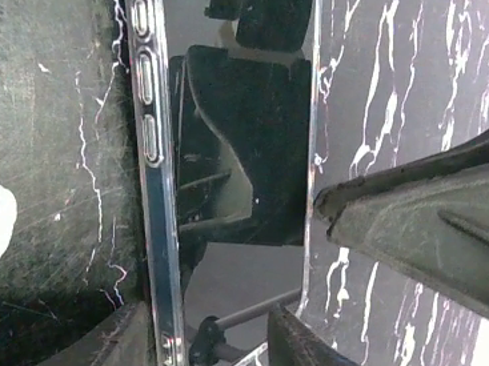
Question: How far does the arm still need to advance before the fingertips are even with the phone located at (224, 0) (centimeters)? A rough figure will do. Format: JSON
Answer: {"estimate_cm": 5}

